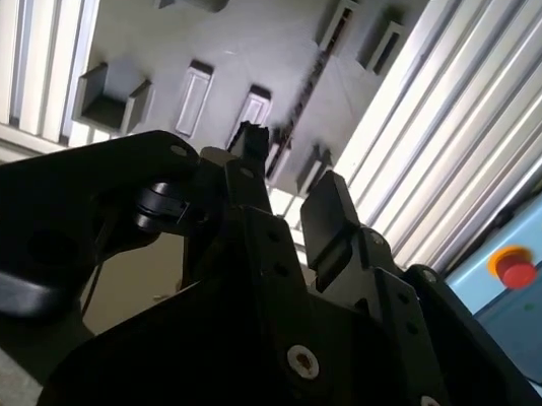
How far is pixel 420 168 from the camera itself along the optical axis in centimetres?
34.2

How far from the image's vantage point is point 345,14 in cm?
25.3

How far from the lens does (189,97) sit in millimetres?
300

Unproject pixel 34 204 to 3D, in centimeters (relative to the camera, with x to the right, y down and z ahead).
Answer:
(-4.2, 0.0, 7.1)

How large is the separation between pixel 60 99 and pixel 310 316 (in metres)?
0.315

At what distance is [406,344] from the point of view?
0.077 m

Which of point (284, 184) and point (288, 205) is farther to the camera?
point (288, 205)

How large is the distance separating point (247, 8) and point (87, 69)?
0.418 feet

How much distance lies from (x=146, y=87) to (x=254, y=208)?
0.758 feet

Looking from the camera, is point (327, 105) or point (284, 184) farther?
point (284, 184)

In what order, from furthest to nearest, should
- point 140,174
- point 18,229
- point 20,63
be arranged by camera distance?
point 20,63 > point 140,174 > point 18,229

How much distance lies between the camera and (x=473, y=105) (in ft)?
1.019

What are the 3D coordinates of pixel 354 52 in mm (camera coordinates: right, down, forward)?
(61, -109, 284)

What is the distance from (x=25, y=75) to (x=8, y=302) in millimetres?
308

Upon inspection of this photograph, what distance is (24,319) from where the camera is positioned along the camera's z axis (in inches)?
2.47

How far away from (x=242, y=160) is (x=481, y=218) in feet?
1.061

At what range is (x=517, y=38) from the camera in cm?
28.2

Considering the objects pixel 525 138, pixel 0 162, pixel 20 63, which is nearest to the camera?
pixel 20 63

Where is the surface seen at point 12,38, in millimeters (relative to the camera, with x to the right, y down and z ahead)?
(-191, -122, 291)

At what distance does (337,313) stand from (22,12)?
0.317 metres

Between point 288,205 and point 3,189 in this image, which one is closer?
point 3,189

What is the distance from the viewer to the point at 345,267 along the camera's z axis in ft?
0.375

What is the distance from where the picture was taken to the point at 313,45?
11.11 inches
